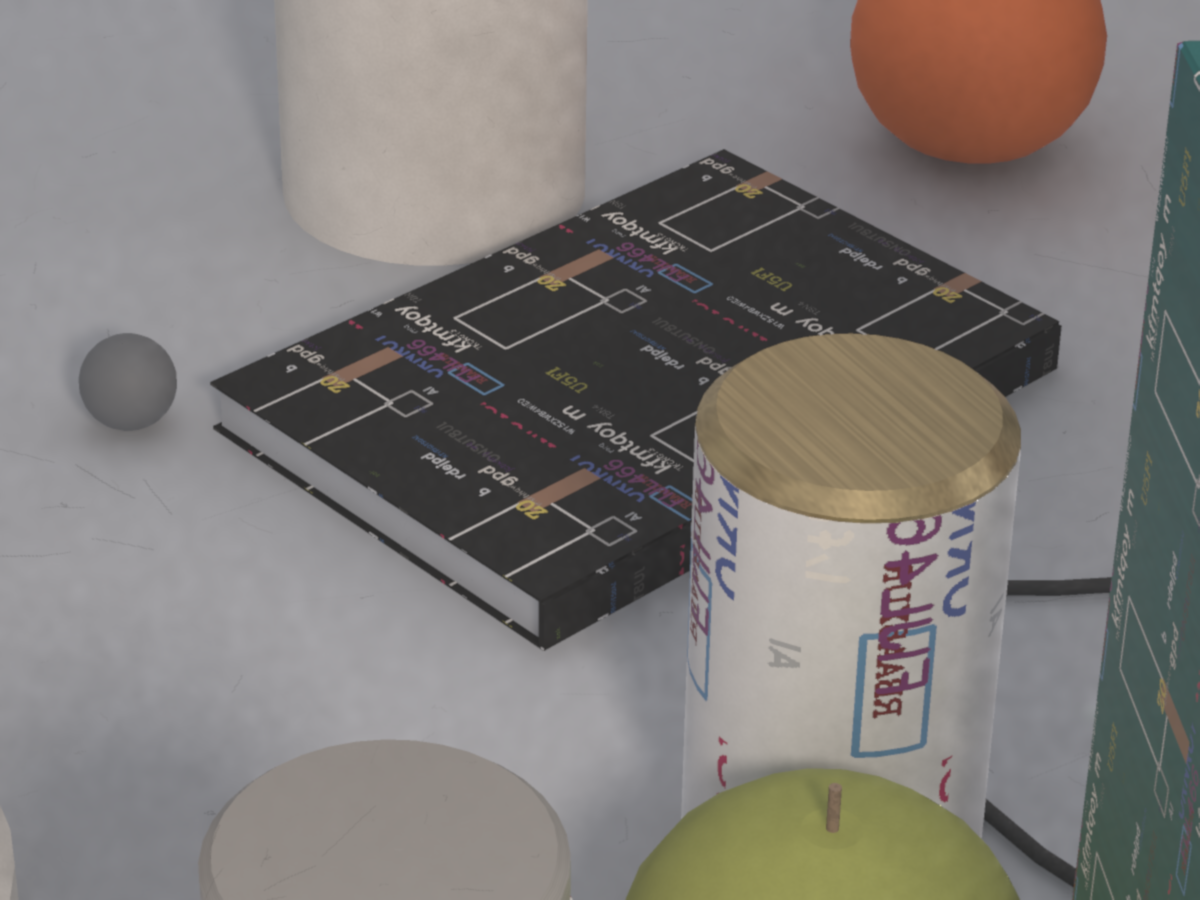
1. What is the direct line distance between the book at pixel (593,383) and the can at pixel (849,569)? A rough figure will do.
9 in.
2. What's the depth to the can at pixel (849,569)? A rough figure will do.
26 in.
3. How far does point (902,219) lie from the point of view of this shot? A rough figure will do.
39 in.
4. How far off is the ball at pixel (127,382) from whoever took this picture? A rough figure will do.
34 in.
5. Determine the distance from point (553,51) to the ball at pixel (127,382). A rough figure will do.
6 in.
